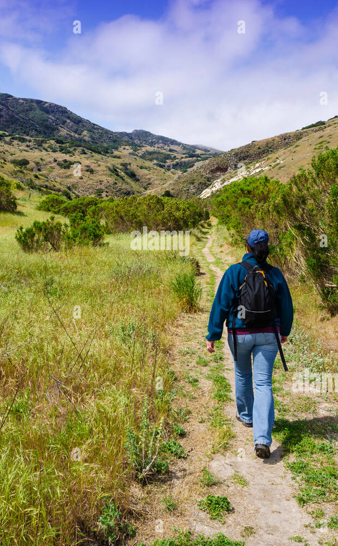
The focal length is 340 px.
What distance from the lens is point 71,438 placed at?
2.85m

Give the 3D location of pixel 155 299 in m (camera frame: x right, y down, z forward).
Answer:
(-0.30, 0.59, 7.48)

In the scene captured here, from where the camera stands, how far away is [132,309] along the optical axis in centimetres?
666

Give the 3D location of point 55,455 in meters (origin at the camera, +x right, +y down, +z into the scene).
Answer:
(-0.88, 1.40, 2.59)

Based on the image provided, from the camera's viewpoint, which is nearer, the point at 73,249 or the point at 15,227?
the point at 73,249

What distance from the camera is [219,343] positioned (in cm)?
641

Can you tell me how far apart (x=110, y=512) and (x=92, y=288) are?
5.69 m

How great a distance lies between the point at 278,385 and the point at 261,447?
170cm

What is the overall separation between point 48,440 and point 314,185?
21.3 ft

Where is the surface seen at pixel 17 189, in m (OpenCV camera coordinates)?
(-17.38, -9.61, 38.00)

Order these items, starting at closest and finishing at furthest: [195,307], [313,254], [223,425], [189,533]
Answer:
1. [189,533]
2. [223,425]
3. [313,254]
4. [195,307]

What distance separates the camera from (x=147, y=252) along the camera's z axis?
12.3 meters

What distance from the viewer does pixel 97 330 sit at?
5255mm

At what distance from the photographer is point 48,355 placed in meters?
4.16

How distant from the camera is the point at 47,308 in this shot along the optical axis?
5.93 meters

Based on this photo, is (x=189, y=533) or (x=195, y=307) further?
(x=195, y=307)

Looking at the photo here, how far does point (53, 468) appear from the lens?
97.4 inches

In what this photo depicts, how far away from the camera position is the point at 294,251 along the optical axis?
777 cm

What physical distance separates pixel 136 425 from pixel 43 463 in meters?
1.08

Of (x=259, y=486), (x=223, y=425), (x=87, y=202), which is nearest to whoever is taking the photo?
(x=259, y=486)

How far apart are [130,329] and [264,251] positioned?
2862 mm

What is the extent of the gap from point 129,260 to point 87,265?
49.1 inches

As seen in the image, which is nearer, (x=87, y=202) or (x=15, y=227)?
(x=15, y=227)
